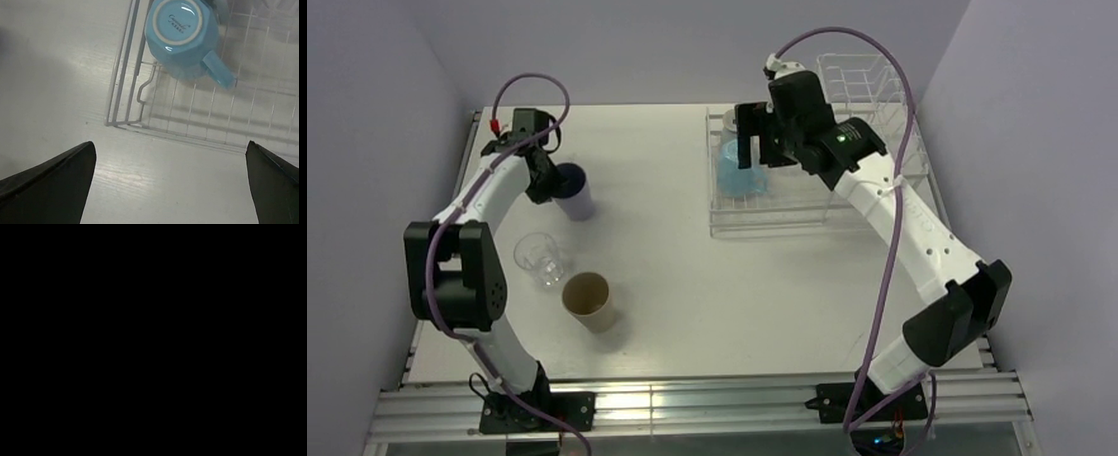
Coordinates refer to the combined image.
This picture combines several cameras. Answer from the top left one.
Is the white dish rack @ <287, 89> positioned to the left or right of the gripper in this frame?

Right

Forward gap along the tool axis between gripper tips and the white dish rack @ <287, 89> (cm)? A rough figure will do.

Roughly 20 centimetres

